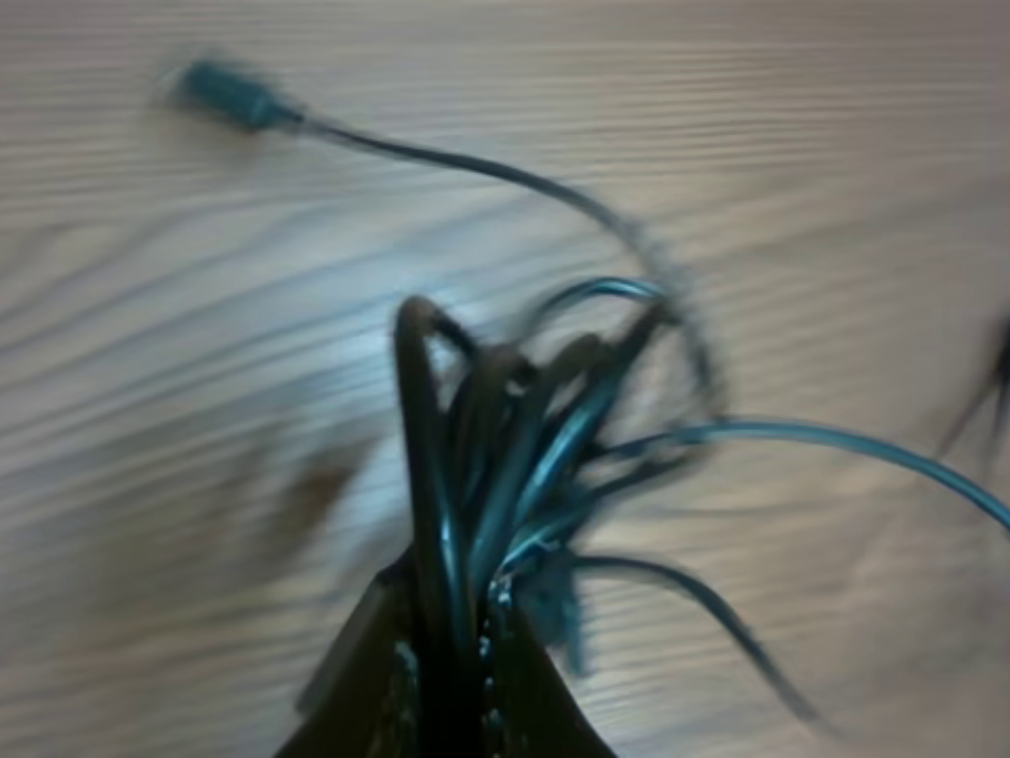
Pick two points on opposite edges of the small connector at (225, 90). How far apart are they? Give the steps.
True size ≈ 4.0 cm
Edges: (183, 70), (298, 124)
Size in pixels = √((298 − 183)² + (124 − 70)²) = 127 px
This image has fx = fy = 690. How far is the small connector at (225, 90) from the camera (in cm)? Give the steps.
Distance from the camera = focal length × true size ÷ size in pixels = 690 × 4.0 ÷ 127 = 21.7 cm
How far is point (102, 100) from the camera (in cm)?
21.6
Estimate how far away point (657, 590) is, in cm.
23.7
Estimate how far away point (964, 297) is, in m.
0.281
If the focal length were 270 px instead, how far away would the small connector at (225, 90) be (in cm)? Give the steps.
Distance from the camera = focal length × true size ÷ size in pixels = 270 × 4.0 ÷ 127 = 8.5 cm
